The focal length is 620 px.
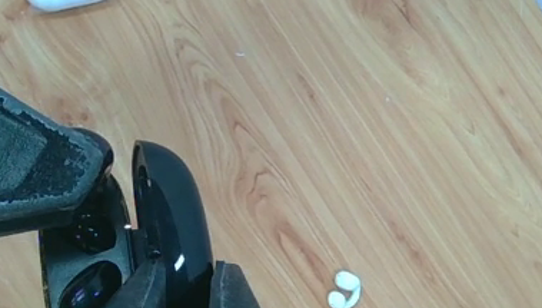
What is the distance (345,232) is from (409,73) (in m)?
0.154

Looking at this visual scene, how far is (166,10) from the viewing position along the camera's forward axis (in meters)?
0.467

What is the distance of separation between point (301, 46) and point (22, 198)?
1.310 feet

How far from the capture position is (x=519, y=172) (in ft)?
1.756

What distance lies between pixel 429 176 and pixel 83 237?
391 millimetres

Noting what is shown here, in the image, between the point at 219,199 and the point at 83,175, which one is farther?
the point at 219,199

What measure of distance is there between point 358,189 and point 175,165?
1.114 ft

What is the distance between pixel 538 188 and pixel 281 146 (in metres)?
0.230

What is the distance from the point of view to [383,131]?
500mm

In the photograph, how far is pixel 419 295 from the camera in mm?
464

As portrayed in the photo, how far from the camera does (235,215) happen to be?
0.432 m

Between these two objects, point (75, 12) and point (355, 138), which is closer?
point (75, 12)

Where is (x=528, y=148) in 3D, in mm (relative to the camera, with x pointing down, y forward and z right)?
(-3, 547, 216)

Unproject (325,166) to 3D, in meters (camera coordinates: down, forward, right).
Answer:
(0.011, 0.471, 0.039)

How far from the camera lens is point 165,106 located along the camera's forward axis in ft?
1.445

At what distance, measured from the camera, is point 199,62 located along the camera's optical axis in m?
0.462

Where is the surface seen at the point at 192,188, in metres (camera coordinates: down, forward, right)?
(0.008, 0.145, -0.019)

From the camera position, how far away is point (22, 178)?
0.392 feet

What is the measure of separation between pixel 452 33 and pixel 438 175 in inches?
5.29

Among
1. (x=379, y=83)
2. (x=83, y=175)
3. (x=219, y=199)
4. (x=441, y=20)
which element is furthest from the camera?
(x=441, y=20)

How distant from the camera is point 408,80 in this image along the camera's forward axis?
52.6cm

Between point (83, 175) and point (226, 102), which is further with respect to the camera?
point (226, 102)

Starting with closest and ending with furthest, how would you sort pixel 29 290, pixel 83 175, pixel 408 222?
1. pixel 83 175
2. pixel 29 290
3. pixel 408 222
